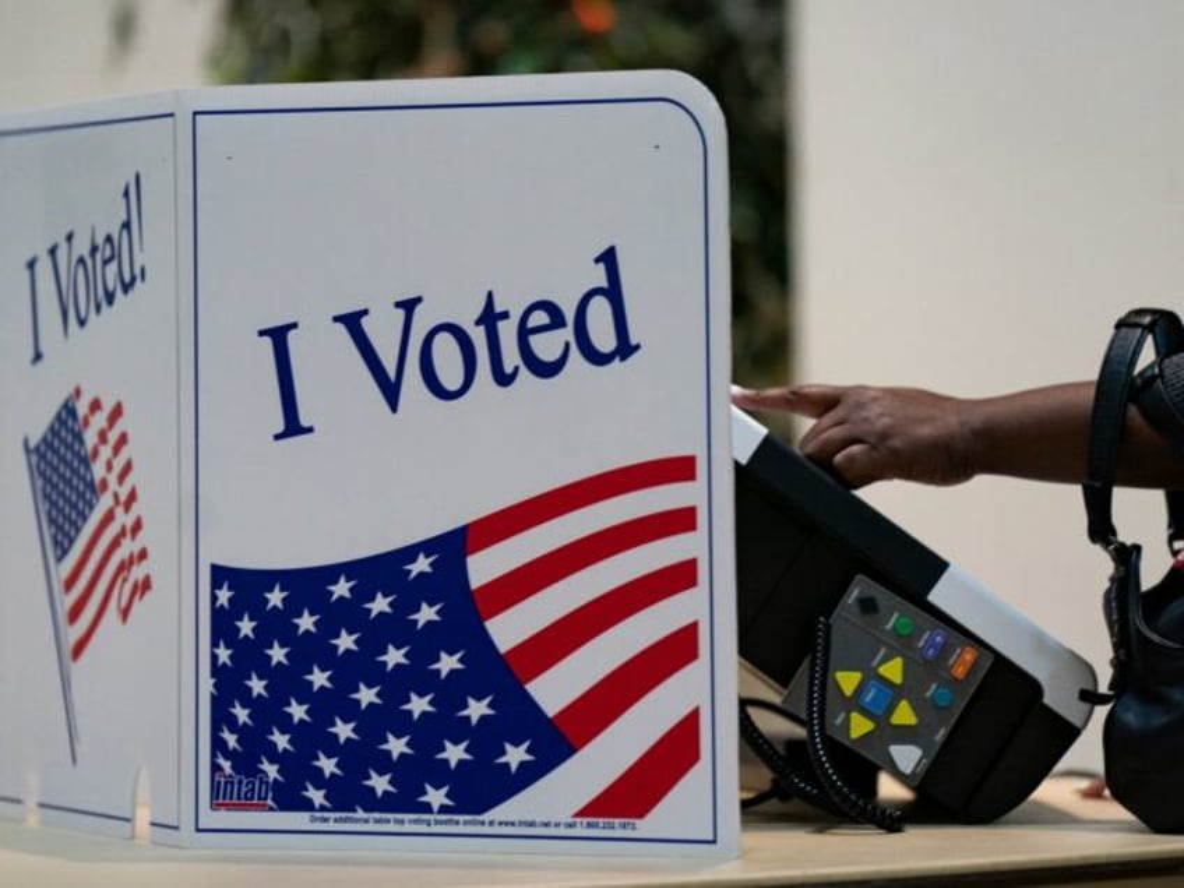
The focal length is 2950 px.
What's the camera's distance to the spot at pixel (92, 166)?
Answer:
Estimated at 7.0 ft.
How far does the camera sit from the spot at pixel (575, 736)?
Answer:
Its depth is about 6.6 ft.
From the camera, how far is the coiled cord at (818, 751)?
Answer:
It's 7.0 ft away.
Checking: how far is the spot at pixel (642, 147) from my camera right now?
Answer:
Close to 6.7 ft.
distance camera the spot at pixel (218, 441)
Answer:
About 6.8 ft.
